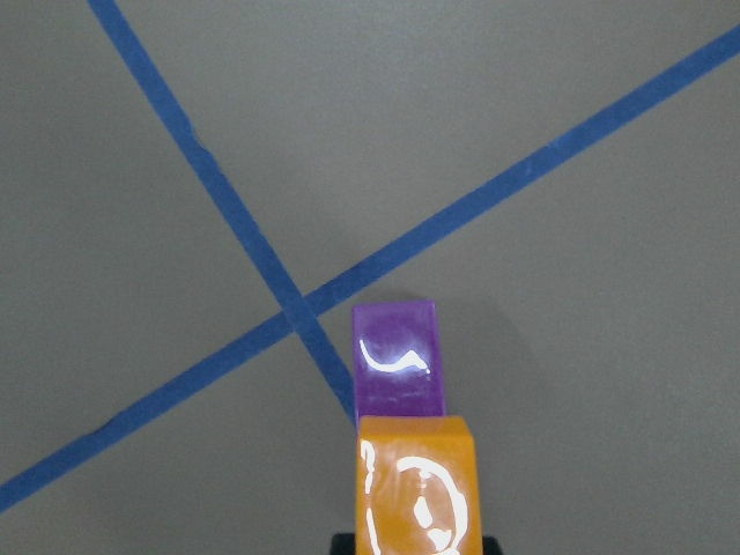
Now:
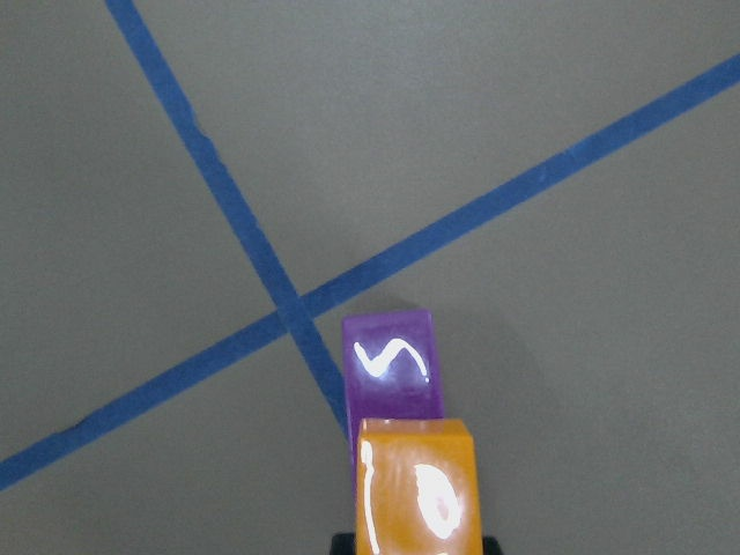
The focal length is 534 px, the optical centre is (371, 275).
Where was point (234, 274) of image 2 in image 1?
[240, 279]
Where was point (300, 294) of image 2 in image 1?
[303, 294]
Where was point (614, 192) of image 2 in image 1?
[598, 181]
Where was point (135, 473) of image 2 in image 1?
[160, 469]
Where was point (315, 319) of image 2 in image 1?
[319, 317]
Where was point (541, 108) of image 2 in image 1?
[525, 103]
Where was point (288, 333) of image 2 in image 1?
[294, 332]
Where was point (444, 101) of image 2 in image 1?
[431, 102]
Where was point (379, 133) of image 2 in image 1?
[370, 137]
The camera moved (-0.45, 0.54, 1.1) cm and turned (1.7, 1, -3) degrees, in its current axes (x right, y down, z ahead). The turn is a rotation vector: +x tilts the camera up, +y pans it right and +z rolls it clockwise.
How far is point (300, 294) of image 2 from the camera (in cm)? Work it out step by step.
Match in image 1: (303, 294)
Lens distortion: small
With the camera's turn undone = (303, 294) rotated by (-1.7, -1, 3) degrees = (292, 306)
Disparity in y = 306 - 294 = 12 px
Pixels from centre = 306 - 275 = 31 px
Depth = (focal length · move down - pixels from centre · move ahead) / disparity = (534 · 0.54 - 31 · 1.1) / 12 = (288.36 - 34.1) / 12 = 254.26 / 12 = 21.2 cm
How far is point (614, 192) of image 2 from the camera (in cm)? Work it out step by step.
Match in image 1: (598, 181)
Lens distortion: small
With the camera's turn undone = (598, 181) rotated by (-1.7, -1, 3) degrees = (590, 209)
Disparity in x = 590 - 614 = -24 px
Pixels from centre = 590 - 371 = 219 px
Depth = (focal length · move right - pixels from centre · move ahead) / disparity = (534 · (-0.45) - 219 · 1.1) / (-24) = (-240.3 - 240.9) / (-24) = -481.2 / (-24) = 20.1 cm
